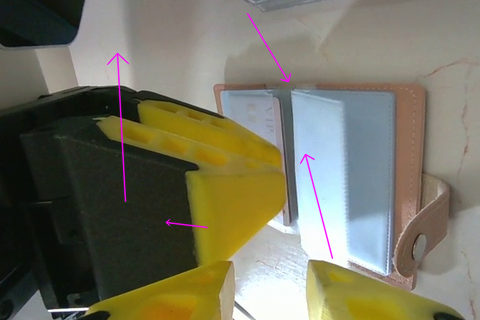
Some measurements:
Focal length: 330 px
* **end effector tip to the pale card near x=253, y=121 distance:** 0.136 m.
